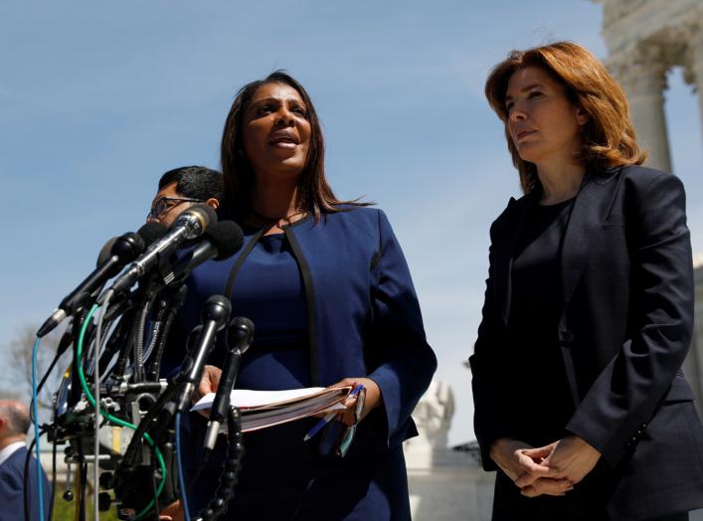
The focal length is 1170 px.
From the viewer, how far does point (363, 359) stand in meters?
4.29

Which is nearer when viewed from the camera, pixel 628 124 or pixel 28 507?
pixel 28 507

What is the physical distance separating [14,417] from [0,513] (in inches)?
37.2

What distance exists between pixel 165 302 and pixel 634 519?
158 cm

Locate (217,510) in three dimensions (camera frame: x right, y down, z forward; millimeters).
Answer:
(-368, 686, 3203)

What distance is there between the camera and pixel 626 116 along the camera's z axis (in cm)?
430

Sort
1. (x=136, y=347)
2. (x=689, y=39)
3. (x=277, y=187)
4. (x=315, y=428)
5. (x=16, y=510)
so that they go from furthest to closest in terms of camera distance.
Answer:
(x=689, y=39) → (x=16, y=510) → (x=277, y=187) → (x=315, y=428) → (x=136, y=347)

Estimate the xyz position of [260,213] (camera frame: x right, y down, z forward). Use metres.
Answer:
(-0.36, -0.19, 4.63)

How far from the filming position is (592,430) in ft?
11.8

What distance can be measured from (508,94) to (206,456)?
1.99 m

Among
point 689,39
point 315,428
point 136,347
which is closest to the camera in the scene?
point 136,347

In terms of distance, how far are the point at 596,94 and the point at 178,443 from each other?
2.05 meters

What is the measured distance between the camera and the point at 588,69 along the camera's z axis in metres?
4.21

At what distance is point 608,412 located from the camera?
3.62 m

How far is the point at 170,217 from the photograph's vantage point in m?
5.03

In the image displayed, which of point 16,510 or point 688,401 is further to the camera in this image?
point 16,510

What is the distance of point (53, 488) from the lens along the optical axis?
10.9 feet

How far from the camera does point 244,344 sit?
3.29 meters

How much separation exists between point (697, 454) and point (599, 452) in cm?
33

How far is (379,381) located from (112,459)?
1.03m

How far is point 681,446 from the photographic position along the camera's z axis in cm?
366

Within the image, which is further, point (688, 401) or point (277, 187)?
point (277, 187)

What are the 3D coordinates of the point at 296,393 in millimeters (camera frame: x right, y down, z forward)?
(-174, 423, 3719)
